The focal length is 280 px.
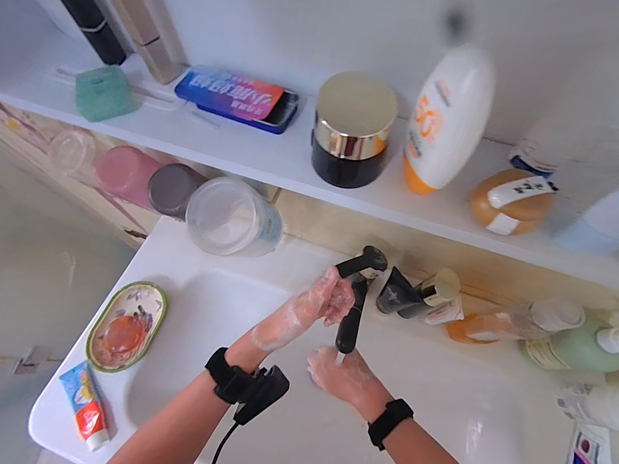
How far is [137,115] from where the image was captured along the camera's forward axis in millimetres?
260

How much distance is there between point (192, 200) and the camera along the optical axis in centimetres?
30.6

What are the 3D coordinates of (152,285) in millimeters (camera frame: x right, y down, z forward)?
(-295, 100, 533)

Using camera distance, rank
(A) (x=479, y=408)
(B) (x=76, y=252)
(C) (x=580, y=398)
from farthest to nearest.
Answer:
(B) (x=76, y=252) > (A) (x=479, y=408) > (C) (x=580, y=398)

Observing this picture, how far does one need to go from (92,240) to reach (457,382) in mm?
1235

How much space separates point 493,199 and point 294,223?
1.303 feet

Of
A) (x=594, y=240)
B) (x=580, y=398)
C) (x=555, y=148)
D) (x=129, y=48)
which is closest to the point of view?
(x=594, y=240)

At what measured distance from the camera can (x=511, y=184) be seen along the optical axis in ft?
0.613

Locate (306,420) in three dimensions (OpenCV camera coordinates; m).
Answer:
(-0.006, 0.391, 0.590)

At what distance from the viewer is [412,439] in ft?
1.152

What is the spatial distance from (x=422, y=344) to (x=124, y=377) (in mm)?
584

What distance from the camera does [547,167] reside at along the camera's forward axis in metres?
0.215

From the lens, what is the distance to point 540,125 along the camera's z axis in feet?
0.682

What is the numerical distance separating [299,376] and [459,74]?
61.7 centimetres

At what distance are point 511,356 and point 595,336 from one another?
5.66 inches

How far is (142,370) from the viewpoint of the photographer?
0.513 meters

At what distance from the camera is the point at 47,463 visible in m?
1.114

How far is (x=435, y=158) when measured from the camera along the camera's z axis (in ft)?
0.591

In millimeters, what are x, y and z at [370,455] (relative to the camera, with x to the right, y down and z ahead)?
(120, 445, 565)

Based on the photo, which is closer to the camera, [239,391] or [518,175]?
[518,175]

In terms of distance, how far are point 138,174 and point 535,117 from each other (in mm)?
387

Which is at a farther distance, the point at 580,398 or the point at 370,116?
the point at 580,398

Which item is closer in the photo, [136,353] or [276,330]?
[276,330]
